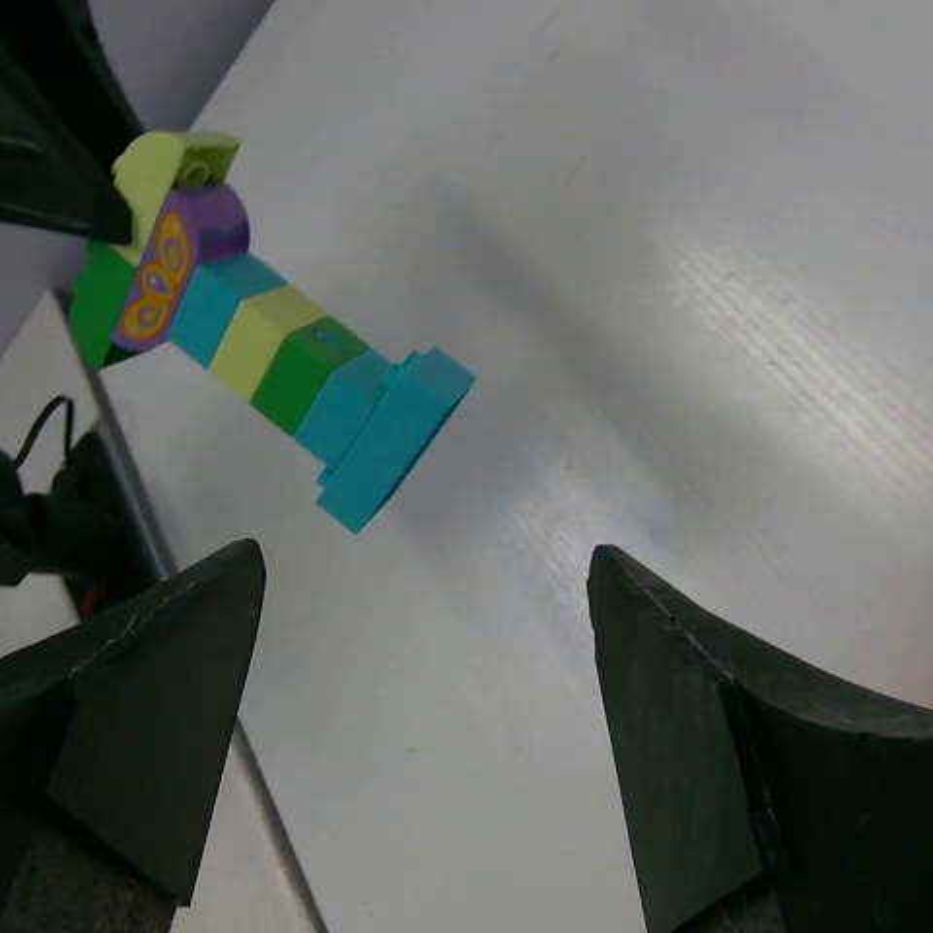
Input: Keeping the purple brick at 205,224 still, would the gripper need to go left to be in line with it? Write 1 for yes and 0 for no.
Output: 1
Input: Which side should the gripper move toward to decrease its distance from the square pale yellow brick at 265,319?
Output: Left
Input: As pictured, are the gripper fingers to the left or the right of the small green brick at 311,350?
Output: Right
